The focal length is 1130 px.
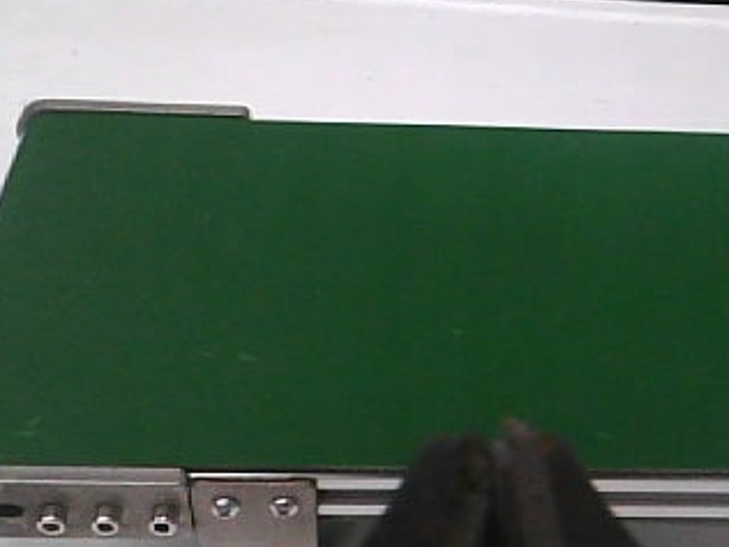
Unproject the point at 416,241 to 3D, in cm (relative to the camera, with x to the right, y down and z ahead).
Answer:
(1.7, -1.1, 37.2)

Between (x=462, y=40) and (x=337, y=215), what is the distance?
0.718ft

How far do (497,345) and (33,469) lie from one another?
0.13m

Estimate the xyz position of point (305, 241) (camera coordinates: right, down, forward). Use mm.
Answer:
(-19, -11, 373)

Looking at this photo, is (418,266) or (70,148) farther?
(70,148)

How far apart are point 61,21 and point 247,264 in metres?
0.26

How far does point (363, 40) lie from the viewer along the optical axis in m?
0.57

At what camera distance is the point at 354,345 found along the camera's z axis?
34.2cm

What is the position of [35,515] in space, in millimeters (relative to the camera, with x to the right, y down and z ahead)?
(-86, 64, 314)

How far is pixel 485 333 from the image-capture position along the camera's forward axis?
0.34m

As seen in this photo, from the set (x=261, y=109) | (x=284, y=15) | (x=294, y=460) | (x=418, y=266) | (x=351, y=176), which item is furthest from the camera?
(x=284, y=15)

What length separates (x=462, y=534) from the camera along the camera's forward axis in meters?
0.10

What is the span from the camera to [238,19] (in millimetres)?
577

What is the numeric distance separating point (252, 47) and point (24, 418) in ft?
0.93

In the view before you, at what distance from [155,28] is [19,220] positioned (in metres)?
0.22

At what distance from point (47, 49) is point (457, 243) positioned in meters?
0.28

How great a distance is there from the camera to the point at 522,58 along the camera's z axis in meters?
0.56

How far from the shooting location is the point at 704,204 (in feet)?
1.26

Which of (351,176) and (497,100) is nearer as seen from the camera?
(351,176)

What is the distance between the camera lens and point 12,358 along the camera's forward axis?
0.34 meters

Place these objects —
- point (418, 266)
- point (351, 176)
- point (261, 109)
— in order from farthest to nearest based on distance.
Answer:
1. point (261, 109)
2. point (351, 176)
3. point (418, 266)

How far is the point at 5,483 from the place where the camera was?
1.011ft
